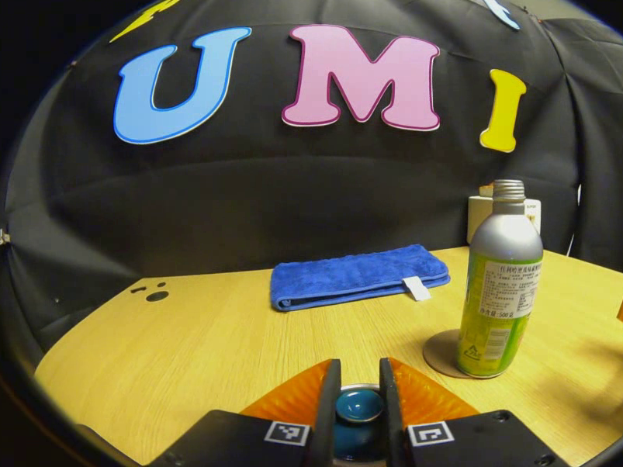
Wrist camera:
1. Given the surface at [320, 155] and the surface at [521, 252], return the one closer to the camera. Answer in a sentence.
In this photo, of the surface at [320, 155] and the surface at [521, 252], the one closer to the camera is the surface at [521, 252].
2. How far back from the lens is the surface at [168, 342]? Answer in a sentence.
Seen from the camera, the surface at [168, 342] lies at a depth of 28.1 centimeters.
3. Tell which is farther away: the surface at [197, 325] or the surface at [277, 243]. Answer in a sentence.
Out of the surface at [197, 325] and the surface at [277, 243], the one further from the camera is the surface at [277, 243].
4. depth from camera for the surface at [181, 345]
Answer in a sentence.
From the viewpoint of this photo, the surface at [181, 345] is 27.6 centimeters away.
